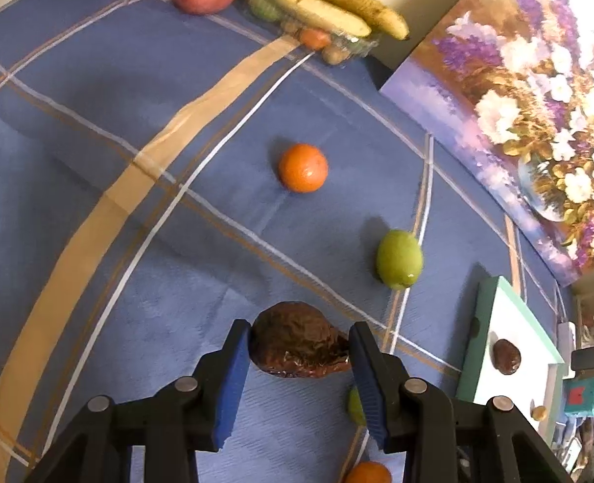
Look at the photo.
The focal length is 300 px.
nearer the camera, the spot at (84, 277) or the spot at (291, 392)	spot at (84, 277)
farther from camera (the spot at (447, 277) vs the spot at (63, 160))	spot at (447, 277)
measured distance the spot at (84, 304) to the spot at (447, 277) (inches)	12.4
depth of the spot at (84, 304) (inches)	5.6
